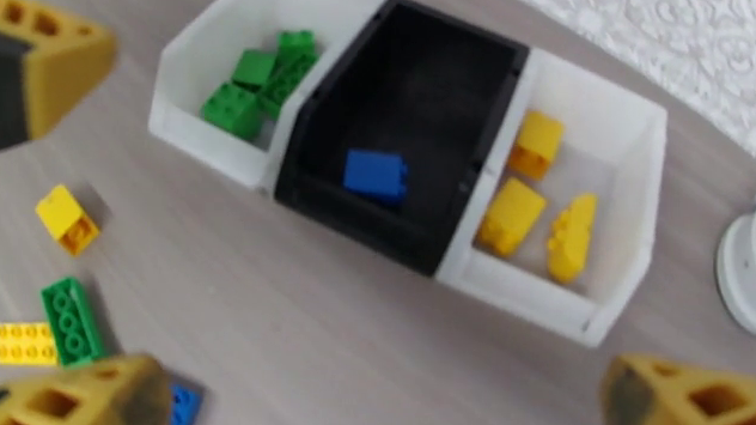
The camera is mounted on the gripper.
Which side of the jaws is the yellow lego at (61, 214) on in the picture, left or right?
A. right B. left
B. left
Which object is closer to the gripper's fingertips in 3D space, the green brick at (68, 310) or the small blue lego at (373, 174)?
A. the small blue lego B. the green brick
A. the small blue lego
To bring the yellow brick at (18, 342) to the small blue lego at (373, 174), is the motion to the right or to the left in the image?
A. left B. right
B. right
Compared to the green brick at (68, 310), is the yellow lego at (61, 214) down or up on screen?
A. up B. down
A. up
